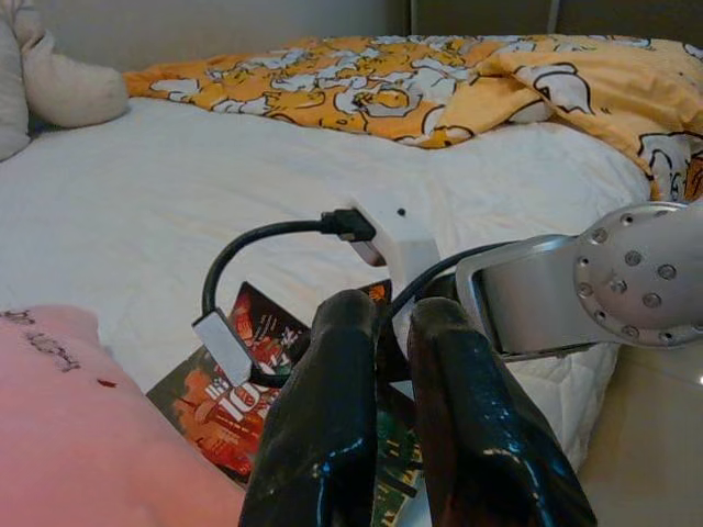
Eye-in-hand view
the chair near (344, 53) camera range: chair not visible
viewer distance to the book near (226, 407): 12.3 inches
